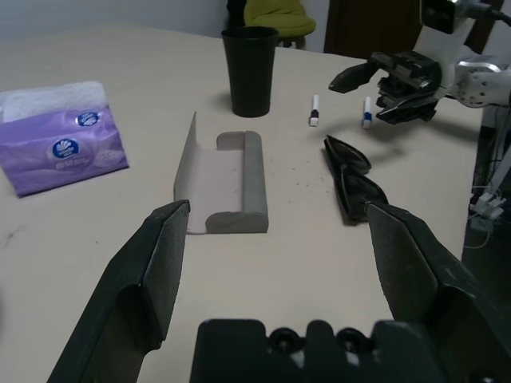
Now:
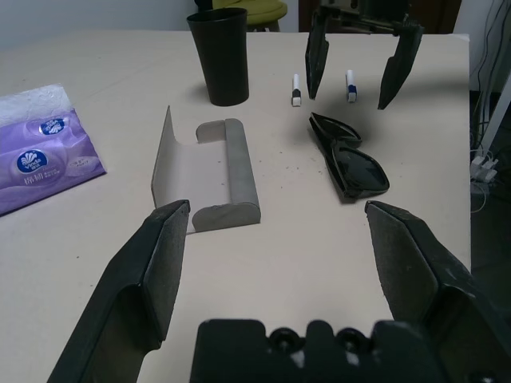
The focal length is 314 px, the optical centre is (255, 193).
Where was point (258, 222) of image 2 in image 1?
[265, 231]
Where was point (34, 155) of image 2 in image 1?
[69, 143]
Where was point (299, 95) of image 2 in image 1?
[316, 115]
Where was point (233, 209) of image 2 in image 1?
[244, 217]
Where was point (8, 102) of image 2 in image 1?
[51, 92]
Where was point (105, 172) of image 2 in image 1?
[128, 166]
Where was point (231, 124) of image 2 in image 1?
[250, 136]
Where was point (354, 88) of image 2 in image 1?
[369, 115]
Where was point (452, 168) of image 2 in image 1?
[451, 205]
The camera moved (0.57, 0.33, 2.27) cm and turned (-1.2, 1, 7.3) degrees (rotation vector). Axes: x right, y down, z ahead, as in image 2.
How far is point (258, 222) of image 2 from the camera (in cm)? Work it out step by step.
Match in image 1: (265, 231)
Lens distortion: small
With the camera's turn undone = (265, 231) rotated by (1.2, -1, -7.3) degrees = (264, 223)
Shift in x = 264 - 258 = 6 px, too small to triangulate
Depth by eye: about 26.8 cm
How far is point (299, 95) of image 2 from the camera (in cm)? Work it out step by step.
Match in image 1: (316, 115)
Lens distortion: small
With the camera's turn undone = (316, 115) rotated by (1.2, -1, -7.3) degrees = (300, 101)
Shift in y = 101 - 95 = 6 px, too small to triangulate
Depth by eye: about 44.1 cm
